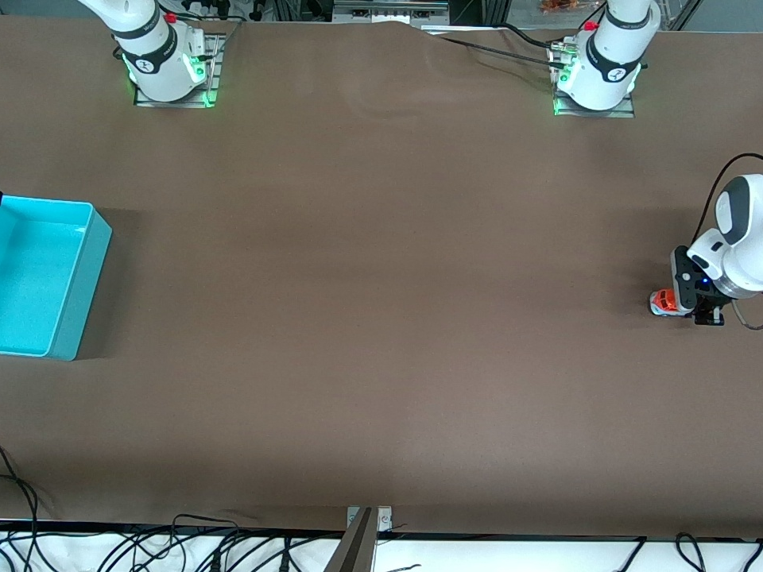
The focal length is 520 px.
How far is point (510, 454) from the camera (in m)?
1.00
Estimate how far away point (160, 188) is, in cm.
118.3
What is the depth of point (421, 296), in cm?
109.9
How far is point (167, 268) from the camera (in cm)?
112.0
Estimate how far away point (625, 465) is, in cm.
99.0
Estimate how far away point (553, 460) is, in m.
0.99
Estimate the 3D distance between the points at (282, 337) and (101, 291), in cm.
40.4
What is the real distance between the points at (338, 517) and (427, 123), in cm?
87.8
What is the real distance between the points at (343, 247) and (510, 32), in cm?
71.8
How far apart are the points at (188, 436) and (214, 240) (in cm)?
41.7
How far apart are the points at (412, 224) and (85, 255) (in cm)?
68.7
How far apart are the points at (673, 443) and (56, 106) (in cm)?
155.8
